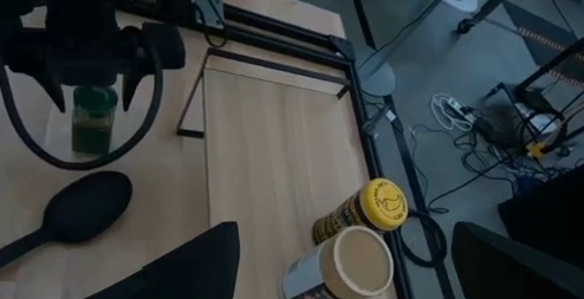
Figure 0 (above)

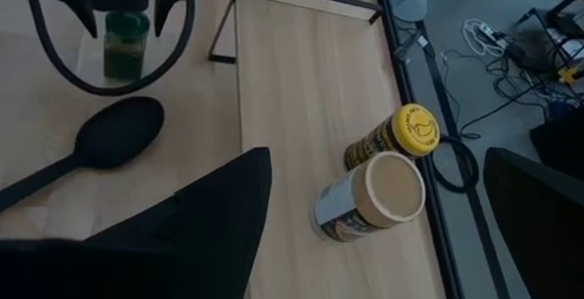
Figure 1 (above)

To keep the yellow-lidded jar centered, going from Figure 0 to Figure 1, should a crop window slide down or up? up
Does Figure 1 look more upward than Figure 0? no
